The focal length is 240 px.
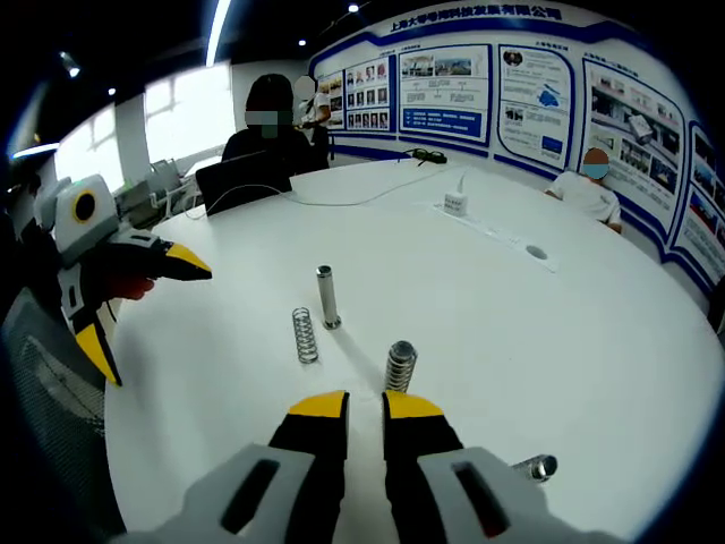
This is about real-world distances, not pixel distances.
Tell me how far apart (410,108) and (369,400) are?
293.7 centimetres

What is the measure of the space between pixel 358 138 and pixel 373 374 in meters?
3.75

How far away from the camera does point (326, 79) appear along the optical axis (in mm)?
3042

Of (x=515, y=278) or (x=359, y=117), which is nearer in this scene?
(x=515, y=278)

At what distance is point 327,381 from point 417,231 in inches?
10.35

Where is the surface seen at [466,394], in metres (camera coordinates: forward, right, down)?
(0.149, 0.073, 0.084)

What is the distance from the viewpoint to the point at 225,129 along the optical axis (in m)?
3.18

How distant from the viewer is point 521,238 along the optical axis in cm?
34.8

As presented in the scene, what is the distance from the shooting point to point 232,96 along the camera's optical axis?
113.00 inches

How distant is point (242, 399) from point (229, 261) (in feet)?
0.71

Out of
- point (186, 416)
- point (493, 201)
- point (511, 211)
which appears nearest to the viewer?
point (186, 416)

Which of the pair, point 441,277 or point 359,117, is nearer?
point 441,277

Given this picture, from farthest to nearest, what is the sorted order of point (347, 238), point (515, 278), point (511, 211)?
1. point (511, 211)
2. point (347, 238)
3. point (515, 278)

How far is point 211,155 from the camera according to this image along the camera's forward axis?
326.4 cm

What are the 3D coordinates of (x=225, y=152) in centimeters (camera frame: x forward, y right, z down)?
(80.0, -61.5, -56.1)

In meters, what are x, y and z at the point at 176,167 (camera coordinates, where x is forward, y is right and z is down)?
(2.846, -3.371, -2.008)

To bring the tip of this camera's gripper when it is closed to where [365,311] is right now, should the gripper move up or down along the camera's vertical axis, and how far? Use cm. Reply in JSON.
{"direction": "up", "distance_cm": 3.3}

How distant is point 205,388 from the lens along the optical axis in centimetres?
14.8

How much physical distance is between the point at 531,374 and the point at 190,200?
249.7 cm

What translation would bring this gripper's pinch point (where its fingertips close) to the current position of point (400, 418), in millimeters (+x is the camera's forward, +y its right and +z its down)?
(-48, 8, -11)

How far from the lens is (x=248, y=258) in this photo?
0.988 feet

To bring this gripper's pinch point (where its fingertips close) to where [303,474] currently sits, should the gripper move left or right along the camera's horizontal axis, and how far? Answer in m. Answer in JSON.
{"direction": "left", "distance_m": 0.020}

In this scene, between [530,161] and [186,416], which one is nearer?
[186,416]

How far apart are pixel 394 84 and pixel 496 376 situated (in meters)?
3.16

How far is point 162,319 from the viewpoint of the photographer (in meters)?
0.20

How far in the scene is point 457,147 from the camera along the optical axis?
2014 mm

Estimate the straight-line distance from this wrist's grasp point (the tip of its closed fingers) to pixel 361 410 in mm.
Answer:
34
